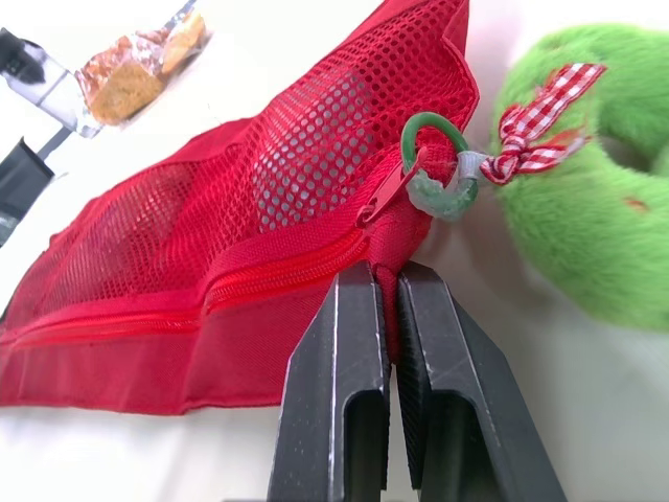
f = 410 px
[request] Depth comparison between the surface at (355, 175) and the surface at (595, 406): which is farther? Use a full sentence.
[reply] Comparing the surface at (355, 175) with the surface at (595, 406), the object at greater depth is the surface at (355, 175).
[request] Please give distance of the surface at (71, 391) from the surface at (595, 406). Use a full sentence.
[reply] The 3D distance between the surface at (71, 391) and the surface at (595, 406) comes to 0.204 m.
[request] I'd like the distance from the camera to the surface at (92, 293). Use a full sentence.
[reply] The camera sees the surface at (92, 293) at a depth of 0.195 m.
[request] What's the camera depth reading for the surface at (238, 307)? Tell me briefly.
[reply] The surface at (238, 307) sits 0.123 m from the camera.
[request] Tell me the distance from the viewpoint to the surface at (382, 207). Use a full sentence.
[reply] Along the camera's viewing axis, the surface at (382, 207) is 0.093 m out.
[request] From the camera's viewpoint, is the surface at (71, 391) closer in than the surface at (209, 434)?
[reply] no
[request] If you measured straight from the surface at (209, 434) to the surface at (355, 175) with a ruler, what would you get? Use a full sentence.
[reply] The direct distance between the surface at (209, 434) and the surface at (355, 175) works out to 0.094 m.
